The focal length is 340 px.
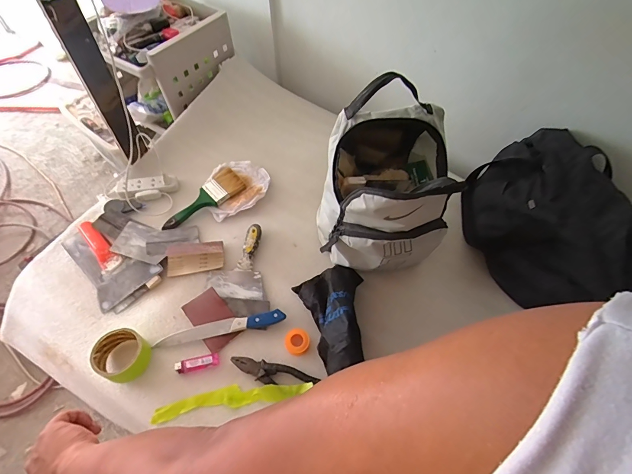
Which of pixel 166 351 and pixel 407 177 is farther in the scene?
pixel 166 351

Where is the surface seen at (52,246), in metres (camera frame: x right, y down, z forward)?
(-0.619, 0.023, 0.793)

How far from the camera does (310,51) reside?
42.93 inches

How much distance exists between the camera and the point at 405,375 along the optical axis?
0.185m

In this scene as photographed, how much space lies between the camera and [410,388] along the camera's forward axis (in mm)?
176

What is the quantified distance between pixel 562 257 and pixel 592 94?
0.914 feet

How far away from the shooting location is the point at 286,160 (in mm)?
949

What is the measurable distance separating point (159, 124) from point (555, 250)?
1119mm

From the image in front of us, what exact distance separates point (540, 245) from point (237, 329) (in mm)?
606

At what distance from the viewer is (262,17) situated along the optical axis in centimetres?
105.1

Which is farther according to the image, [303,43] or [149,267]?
[303,43]

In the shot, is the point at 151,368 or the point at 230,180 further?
the point at 230,180

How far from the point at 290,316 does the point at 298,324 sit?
23mm

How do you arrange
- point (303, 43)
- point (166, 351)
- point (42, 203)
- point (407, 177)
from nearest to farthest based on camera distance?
point (407, 177) < point (166, 351) < point (303, 43) < point (42, 203)

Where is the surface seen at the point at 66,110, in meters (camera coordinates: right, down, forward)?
(-1.071, -0.545, 1.452)

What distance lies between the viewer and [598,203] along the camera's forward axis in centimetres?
65.0

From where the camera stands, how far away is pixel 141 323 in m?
0.697

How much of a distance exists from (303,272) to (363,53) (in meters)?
0.688

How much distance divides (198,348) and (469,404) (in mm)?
616

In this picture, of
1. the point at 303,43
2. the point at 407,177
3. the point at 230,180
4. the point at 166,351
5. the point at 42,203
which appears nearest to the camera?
the point at 407,177

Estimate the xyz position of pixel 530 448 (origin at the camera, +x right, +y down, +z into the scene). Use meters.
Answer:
(0.082, 0.081, 0.129)

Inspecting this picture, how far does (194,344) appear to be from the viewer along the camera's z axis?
0.673m

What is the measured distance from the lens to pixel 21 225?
4.725ft
